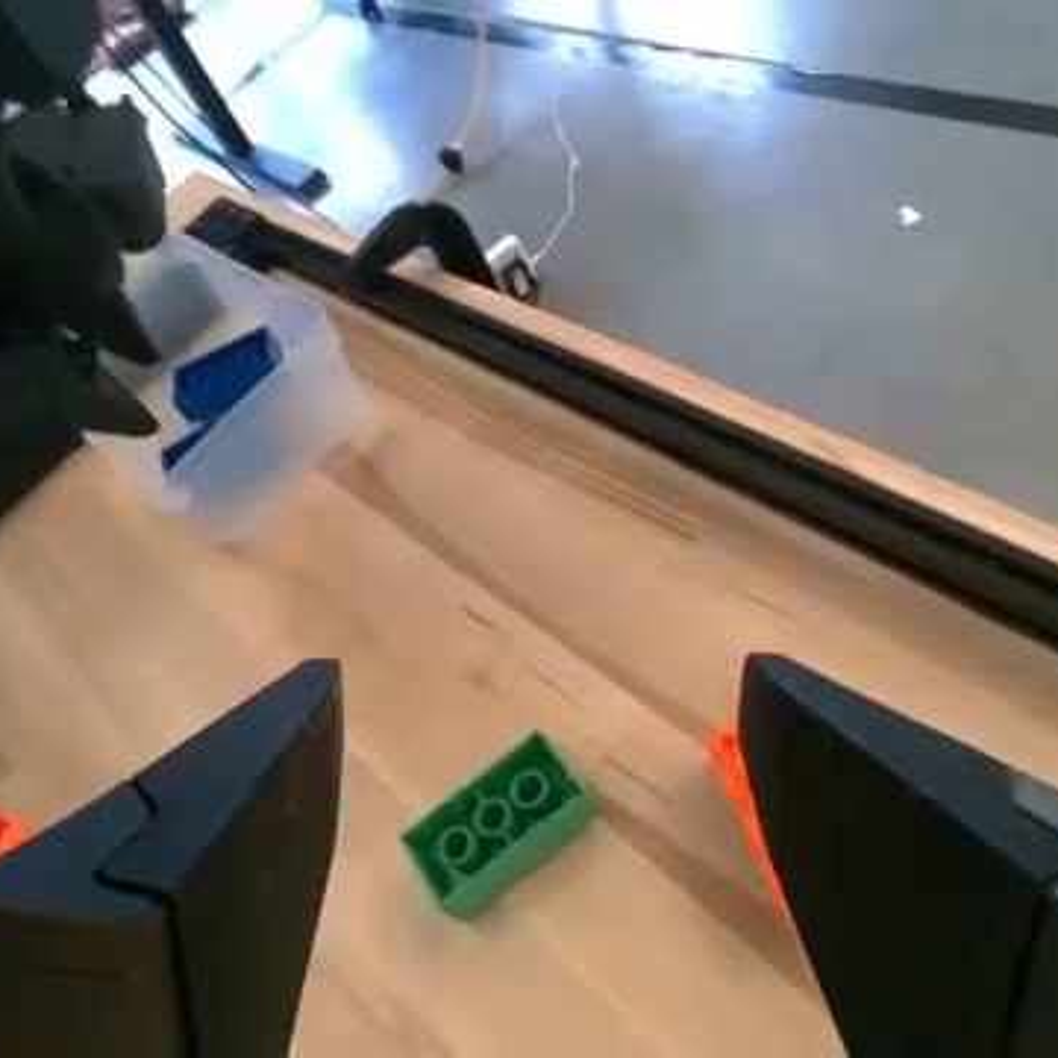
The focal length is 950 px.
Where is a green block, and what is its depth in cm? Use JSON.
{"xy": [512, 818], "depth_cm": 33.5}
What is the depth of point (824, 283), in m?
1.61
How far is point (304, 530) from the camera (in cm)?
48.2
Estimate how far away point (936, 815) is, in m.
0.07
